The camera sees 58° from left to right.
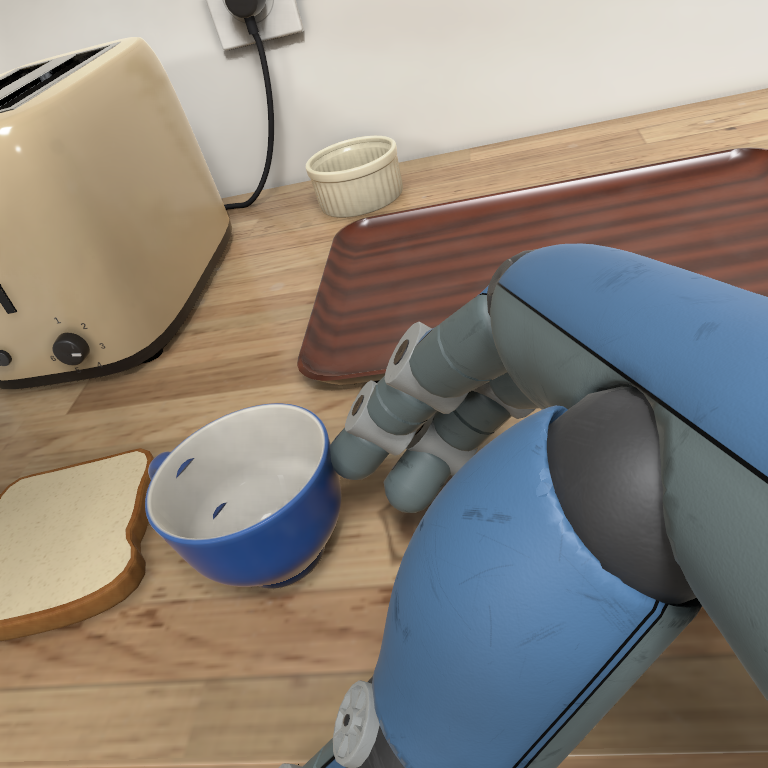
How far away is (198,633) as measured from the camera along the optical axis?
0.32 m

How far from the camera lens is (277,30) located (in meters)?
0.66

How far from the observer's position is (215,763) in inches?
10.73

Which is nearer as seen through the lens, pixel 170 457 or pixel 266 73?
pixel 170 457

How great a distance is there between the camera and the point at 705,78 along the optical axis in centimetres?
67.1

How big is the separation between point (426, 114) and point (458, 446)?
1.686 ft

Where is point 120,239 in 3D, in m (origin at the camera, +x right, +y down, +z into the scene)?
(-0.188, -0.103, 0.489)

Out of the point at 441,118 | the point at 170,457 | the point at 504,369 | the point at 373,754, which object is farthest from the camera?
the point at 441,118

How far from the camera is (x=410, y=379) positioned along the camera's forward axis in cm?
25.7

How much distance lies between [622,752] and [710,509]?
0.19m

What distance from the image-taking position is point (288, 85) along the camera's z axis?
0.71m

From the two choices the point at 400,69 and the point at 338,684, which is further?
the point at 400,69

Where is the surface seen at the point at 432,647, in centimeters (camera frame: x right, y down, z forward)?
(0.9, 4.8, 12.5)

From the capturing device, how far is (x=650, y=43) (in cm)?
65.5

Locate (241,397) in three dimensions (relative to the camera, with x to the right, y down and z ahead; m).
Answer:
(-0.097, 0.009, 0.467)

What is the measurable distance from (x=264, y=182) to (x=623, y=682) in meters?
0.69

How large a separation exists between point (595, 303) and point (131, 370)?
45.7cm

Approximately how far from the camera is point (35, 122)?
43.2 centimetres

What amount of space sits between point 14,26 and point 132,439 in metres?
0.50

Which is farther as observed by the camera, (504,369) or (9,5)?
(9,5)

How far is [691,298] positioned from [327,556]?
0.839 ft

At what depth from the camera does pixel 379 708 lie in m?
0.14

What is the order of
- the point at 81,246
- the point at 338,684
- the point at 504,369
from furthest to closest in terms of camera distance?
the point at 81,246 > the point at 338,684 > the point at 504,369
